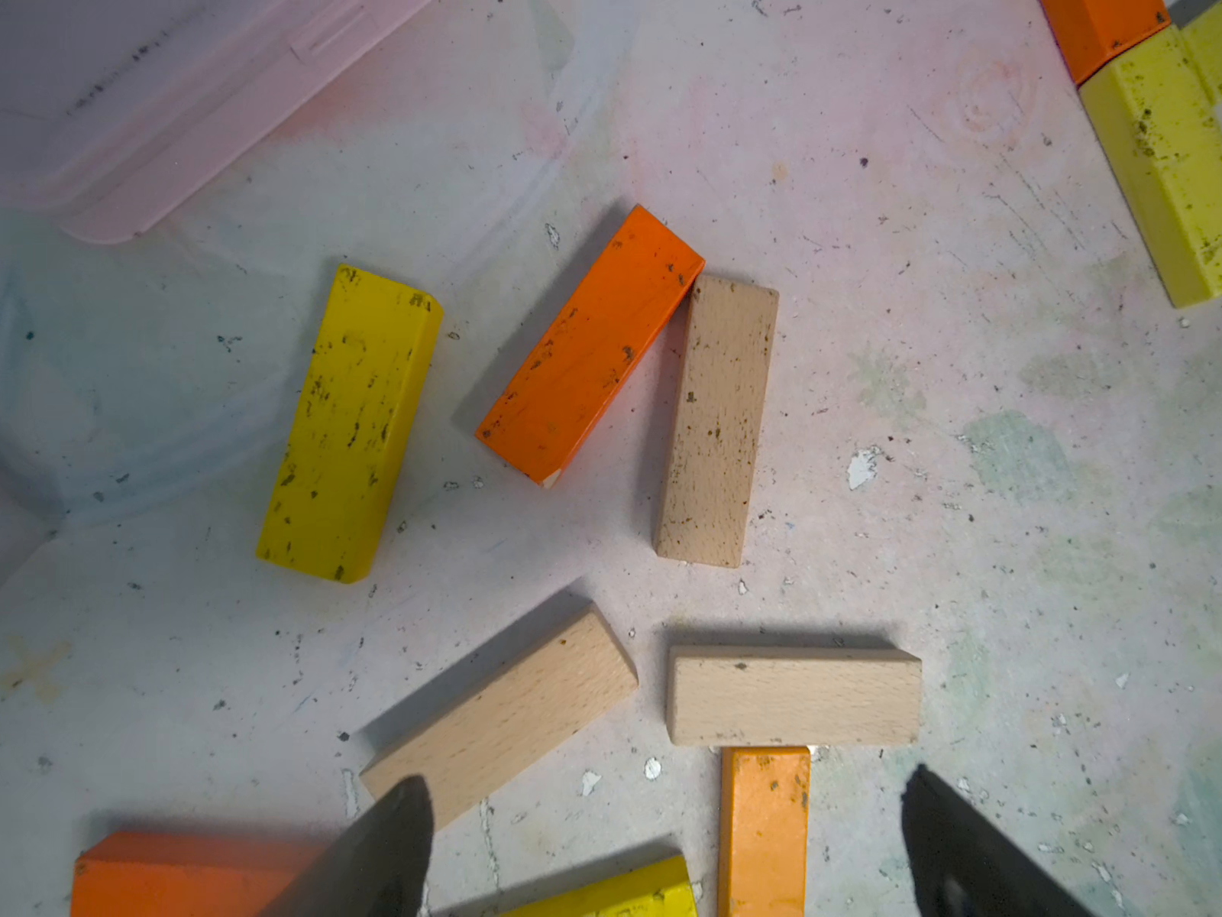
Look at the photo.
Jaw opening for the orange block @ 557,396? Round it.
3 cm.
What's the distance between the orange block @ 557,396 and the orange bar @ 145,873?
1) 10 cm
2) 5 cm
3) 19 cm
3
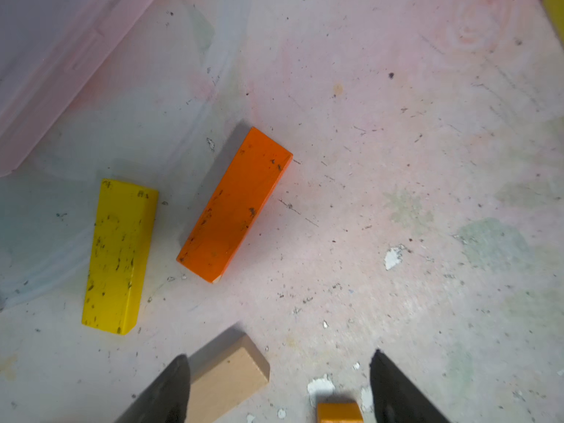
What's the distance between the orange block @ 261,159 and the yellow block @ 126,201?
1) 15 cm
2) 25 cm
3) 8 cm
3
